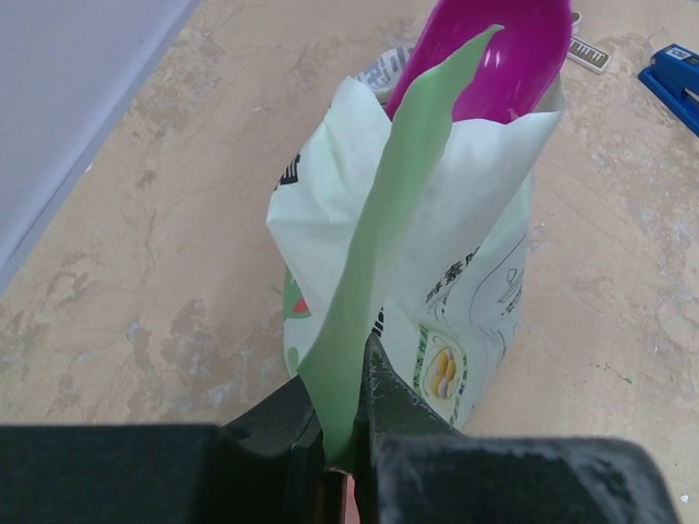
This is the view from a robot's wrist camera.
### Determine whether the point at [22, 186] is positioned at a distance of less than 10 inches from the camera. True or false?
false

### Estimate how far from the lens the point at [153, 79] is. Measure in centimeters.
I'd say 54.7 centimeters.

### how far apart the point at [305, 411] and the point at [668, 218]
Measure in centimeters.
My estimate is 44.5 centimeters.

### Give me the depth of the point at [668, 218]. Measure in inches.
About 16.0 inches.

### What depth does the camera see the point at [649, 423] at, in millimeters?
It's 344 millimeters away.

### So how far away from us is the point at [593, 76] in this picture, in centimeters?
Approximately 48.0 centimeters.

